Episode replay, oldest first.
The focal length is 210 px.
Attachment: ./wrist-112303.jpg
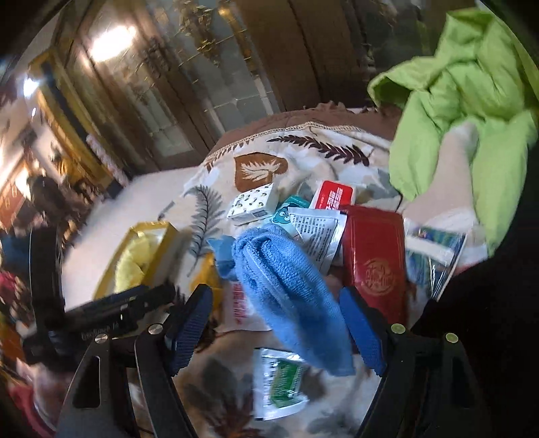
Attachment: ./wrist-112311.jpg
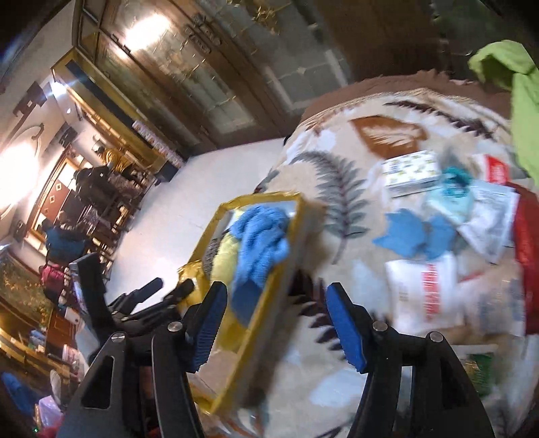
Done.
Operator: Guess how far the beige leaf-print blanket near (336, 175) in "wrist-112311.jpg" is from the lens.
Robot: 29.5 centimeters
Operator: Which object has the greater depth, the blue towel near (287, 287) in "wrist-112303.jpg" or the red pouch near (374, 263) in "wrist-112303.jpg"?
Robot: The red pouch
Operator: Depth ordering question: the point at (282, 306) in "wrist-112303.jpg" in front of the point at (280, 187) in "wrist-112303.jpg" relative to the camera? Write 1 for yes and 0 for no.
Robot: 1
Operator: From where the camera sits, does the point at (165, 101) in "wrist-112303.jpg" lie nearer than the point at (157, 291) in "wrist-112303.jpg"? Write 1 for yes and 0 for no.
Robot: 0
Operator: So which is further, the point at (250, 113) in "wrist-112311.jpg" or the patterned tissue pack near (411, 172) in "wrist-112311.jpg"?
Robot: The point at (250, 113) in "wrist-112311.jpg"
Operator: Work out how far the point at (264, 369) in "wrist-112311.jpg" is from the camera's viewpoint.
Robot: 20.4 centimeters
